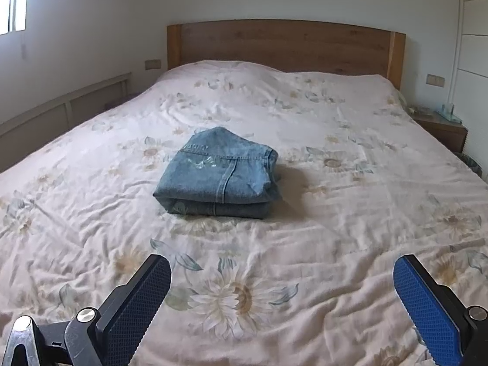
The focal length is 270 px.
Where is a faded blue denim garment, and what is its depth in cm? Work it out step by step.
Location: (223, 169)
Edges: (166, 168), (274, 173)
Span in pixels = √((274 − 166)² + (173 − 168)²) = 108 px
Real span ≈ 23.3 cm
Depth = focal length × real span ÷ span in pixels = 270 × 23.3 ÷ 108 = 58.2 cm
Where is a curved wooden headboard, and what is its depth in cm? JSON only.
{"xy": [290, 45], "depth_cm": 172.8}
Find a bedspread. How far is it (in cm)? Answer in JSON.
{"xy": [281, 334], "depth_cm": 29.8}
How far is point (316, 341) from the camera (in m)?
0.292
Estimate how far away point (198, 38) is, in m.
1.751
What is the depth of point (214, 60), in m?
1.699
